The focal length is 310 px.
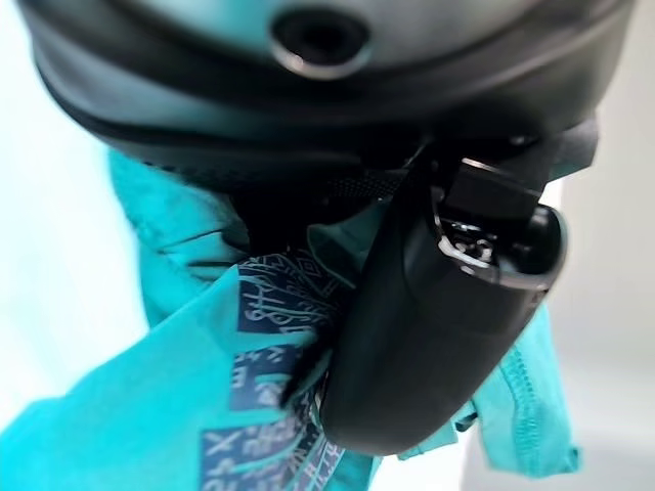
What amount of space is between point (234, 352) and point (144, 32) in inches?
2.41

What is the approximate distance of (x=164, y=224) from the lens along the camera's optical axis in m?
0.113

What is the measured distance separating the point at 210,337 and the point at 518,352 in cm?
8.6

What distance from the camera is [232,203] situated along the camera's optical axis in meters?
0.101

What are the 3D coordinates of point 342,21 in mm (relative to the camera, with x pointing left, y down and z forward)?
(0, -30, 40)

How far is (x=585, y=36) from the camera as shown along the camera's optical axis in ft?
0.135

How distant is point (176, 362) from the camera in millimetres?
73

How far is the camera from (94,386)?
0.072 m

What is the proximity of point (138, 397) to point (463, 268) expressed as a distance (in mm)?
74

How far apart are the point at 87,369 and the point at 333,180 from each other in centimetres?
14.1

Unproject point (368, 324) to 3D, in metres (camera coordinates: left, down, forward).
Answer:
(-0.006, 0.014, 0.066)

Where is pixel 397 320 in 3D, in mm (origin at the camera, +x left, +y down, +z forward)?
(-11, 13, 62)

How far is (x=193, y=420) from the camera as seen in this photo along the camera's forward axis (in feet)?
0.222

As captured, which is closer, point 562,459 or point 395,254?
point 395,254

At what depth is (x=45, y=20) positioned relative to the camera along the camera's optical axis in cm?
4.0

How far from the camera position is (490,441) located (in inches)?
4.10

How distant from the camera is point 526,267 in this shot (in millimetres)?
57

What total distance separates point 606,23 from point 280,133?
4.8 centimetres

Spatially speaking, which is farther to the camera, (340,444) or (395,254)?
(340,444)

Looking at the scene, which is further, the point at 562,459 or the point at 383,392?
the point at 562,459

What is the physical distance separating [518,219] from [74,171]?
0.164 meters
